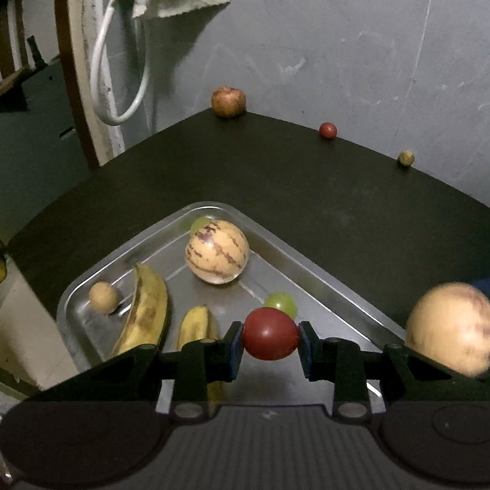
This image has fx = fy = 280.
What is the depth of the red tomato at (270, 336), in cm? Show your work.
Physical size: about 2.8 cm
Endpoints: (267, 361), (275, 308)
Apparent size = sqrt((275 - 267)^2 + (361 - 308)^2) = 54 px
Depth = focal length * physical size / apparent size = 280 * 2.8 / 54 = 14.5 cm
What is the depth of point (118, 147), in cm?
63.6
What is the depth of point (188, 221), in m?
0.282
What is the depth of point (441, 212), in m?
0.349
